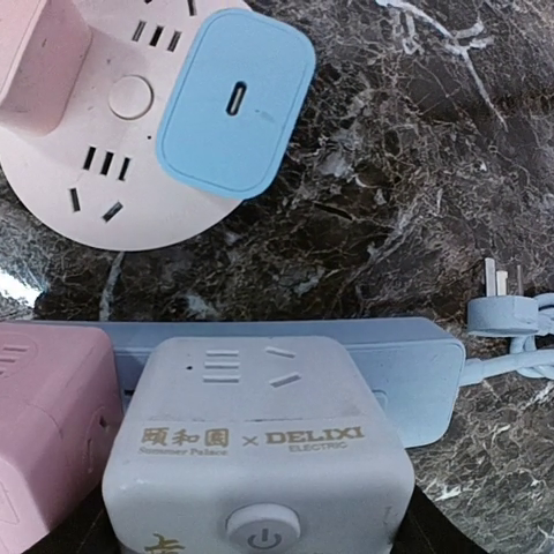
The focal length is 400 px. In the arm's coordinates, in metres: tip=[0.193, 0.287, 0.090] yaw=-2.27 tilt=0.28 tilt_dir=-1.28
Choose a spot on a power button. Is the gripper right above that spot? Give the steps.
Power button: pixel (261, 528)
Going straight down, the gripper lands at: (230, 361)
Gap right in the picture ≈ -0.005 m (measured in the arm's xy plane; from this camera angle, the point appears right of the landing spot)
Gap up in the picture ≈ 0.018 m (measured in the arm's xy plane; from this camera angle, the point appears below the landing spot)
Picture right, in the arm's axes = (cos(yaw), sin(yaw)) = (cos(-2.27), sin(-2.27)) = (-0.644, -0.765)
Picture up, in the arm's axes = (-sin(yaw), cos(yaw)) = (0.765, -0.644)
Move = gap right × picture right + gap up × picture up = -0.005 × (-0.644, -0.765) + 0.018 × (0.765, -0.644) = (0.017, -0.008) m
New position = tip + move = (0.193, 0.287) + (0.017, -0.008) = (0.210, 0.279) m
Length of the move = √(0.017² + (-0.008)²) = 0.019 m
Lined up (within 0.02 m)? 0.019 < 0.02, so yes
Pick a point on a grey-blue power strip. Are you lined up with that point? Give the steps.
Grey-blue power strip: pixel (410, 362)
Going straight down, the gripper lands at: (230, 361)
Gap right in the picture ≈ 0.057 m
Gap up in the picture ≈ 0.016 m
Picture right, in the arm's axes = (cos(yaw), sin(yaw)) = (cos(-2.27), sin(-2.27)) = (-0.644, -0.765)
Picture up, in the arm's axes = (-sin(yaw), cos(yaw)) = (0.765, -0.644)
Move = gap right × picture right + gap up × picture up = 0.057 × (-0.644, -0.765) + 0.016 × (0.765, -0.644) = (-0.024, -0.054) m
New position = tip + move = (0.193, 0.287) + (-0.024, -0.054) = (0.169, 0.233) m
Length of the move = √((-0.024)² + (-0.054)²) = 0.059 m
Lined up (within 0.02 m)? 0.059 ≥ 0.02, so no
